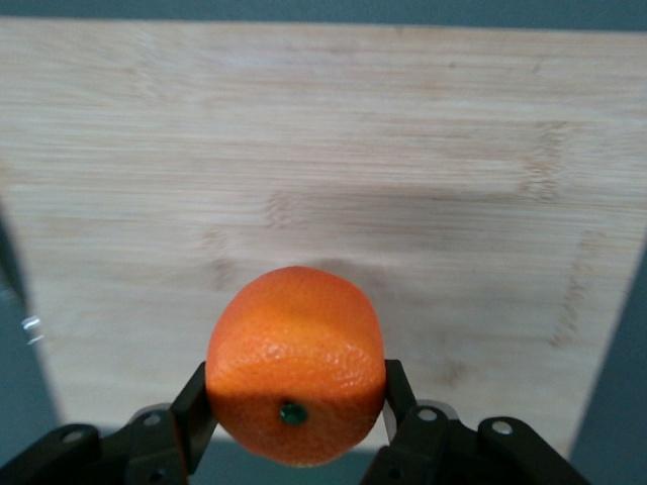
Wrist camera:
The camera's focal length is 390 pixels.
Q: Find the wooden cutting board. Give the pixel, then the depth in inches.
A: (324, 202), 8 in
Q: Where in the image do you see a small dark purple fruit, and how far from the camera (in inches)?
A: I can't spot any small dark purple fruit.
